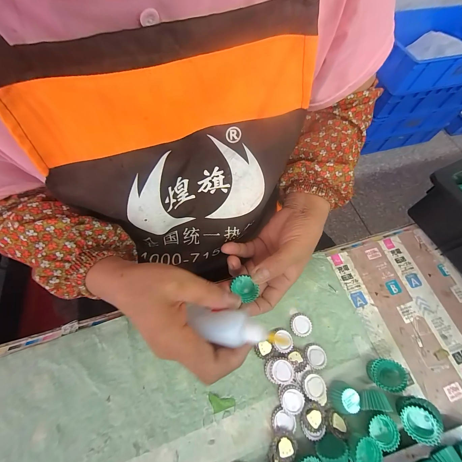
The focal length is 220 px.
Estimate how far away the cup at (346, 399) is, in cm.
26.3
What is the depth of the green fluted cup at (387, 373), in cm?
27.0
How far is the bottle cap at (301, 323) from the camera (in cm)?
30.0
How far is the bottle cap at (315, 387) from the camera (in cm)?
26.8
